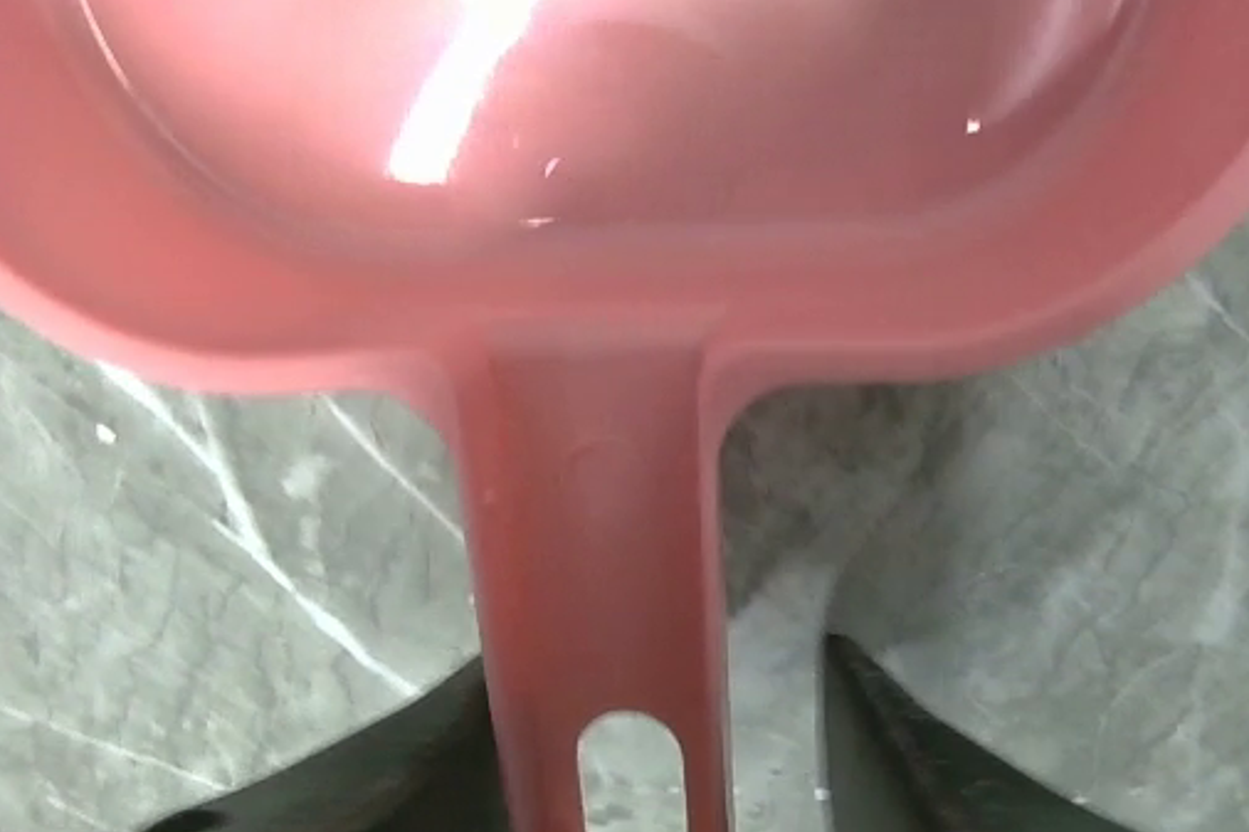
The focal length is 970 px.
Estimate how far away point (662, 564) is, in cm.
10.0
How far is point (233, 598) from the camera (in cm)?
15.4
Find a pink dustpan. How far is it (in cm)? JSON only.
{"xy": [573, 198], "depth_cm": 11.4}
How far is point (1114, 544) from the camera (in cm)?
13.9
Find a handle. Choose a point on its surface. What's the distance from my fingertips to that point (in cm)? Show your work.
Where the fingertips would meet: at (683, 654), depth ≈ 14.9 cm
Handle: at (586, 448), depth ≈ 9.5 cm
Ahead = object depth − fingertip depth = 9.5 − 14.9 = -5.4 cm
Right of the fingertips ≈ -0.7 cm
Down from the fingertips ≈ -2.7 cm
Total distance = √(ahead² + right² + down²) = √((-5.4)² + (-0.7)² + (-2.7)²) = 6.1 cm
